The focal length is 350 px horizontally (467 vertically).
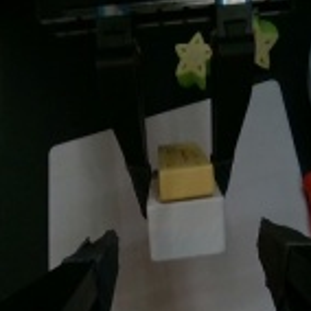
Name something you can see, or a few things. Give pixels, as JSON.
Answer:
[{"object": "sushi", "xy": [185, 193]}]

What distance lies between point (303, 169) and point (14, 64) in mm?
415

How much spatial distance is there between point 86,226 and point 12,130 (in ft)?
0.547

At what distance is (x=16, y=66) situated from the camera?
52.2cm

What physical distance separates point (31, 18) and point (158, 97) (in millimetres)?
254

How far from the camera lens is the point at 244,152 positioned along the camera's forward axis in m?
0.380

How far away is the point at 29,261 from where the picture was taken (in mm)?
396

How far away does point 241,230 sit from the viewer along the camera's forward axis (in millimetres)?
350

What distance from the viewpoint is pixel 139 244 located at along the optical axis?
1.221 feet

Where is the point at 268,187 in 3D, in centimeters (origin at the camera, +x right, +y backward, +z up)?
(12.0, -35.9, -2.5)

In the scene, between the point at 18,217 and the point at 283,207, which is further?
the point at 18,217

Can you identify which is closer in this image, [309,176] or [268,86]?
[309,176]

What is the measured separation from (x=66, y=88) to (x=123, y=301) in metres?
0.239

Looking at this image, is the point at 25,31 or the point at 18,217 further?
the point at 25,31

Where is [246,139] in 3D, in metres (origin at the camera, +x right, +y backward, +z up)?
(0.102, -0.385, 0.014)

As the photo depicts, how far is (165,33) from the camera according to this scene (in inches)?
18.00

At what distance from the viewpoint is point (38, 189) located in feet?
1.414

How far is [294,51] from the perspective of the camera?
1.357 feet
